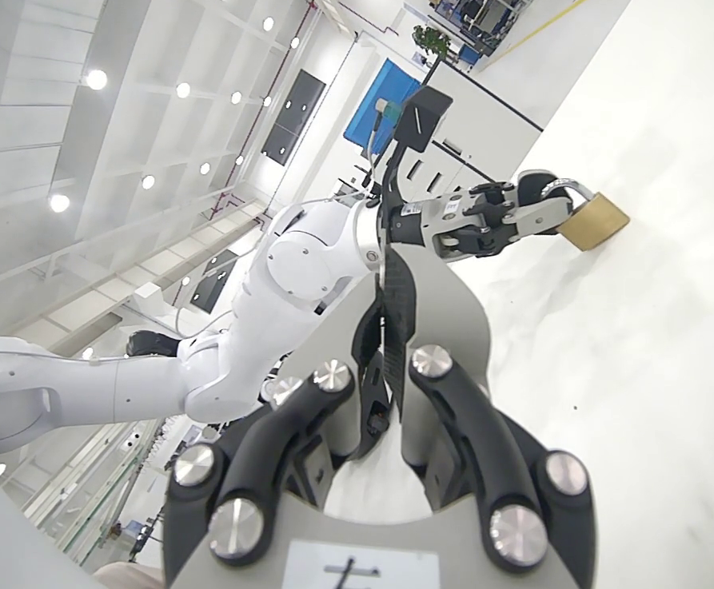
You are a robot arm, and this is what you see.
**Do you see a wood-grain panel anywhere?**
no

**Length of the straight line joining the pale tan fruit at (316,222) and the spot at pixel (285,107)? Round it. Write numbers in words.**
pale tan fruit not found

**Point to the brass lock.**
(594,220)

